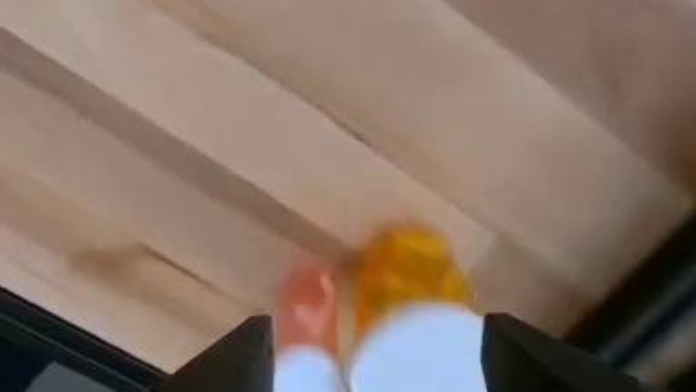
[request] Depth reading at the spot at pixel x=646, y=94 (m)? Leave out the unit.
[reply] 0.204
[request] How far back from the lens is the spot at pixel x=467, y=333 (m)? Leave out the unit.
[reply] 0.160
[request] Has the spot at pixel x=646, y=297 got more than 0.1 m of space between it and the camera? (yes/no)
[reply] Yes
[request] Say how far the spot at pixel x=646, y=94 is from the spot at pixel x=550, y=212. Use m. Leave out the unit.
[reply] 0.050
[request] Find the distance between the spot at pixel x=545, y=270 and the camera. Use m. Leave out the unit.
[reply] 0.229
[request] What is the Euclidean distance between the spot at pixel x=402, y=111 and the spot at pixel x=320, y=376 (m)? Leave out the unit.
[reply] 0.093
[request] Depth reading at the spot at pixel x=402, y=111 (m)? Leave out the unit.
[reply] 0.205
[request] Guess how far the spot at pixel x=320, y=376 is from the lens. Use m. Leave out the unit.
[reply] 0.172
